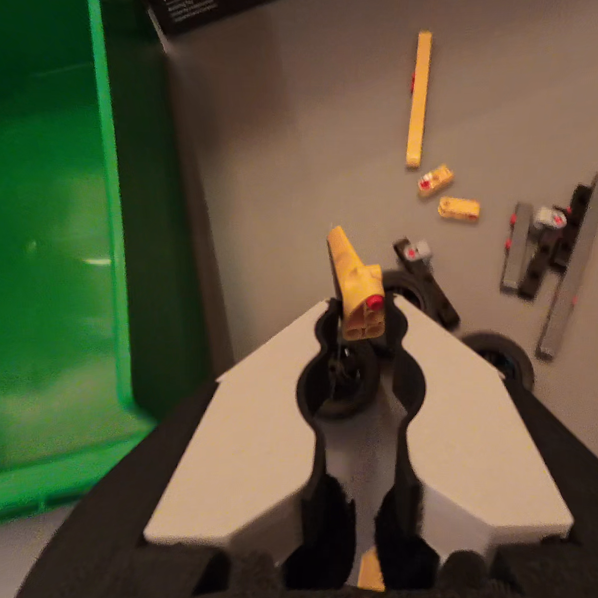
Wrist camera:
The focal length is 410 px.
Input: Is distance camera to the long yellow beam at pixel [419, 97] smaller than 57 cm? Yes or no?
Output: Yes.
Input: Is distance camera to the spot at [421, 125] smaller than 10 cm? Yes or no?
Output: No.
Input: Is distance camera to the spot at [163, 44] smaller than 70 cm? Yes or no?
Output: Yes.
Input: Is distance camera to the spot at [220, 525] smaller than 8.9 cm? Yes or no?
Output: Yes.
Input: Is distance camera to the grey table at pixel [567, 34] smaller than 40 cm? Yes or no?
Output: Yes.
